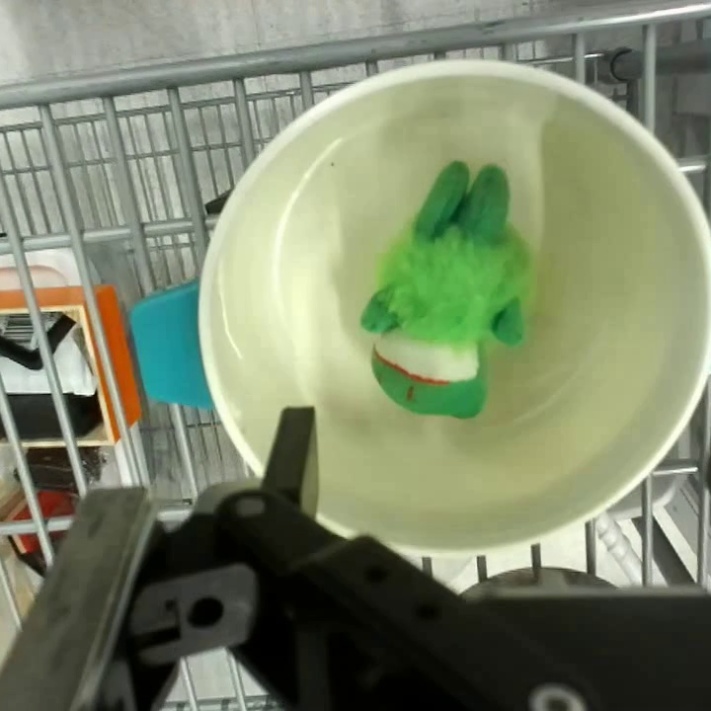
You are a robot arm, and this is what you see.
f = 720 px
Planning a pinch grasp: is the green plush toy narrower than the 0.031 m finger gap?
nope
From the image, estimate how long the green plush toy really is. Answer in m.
approximately 0.065 m
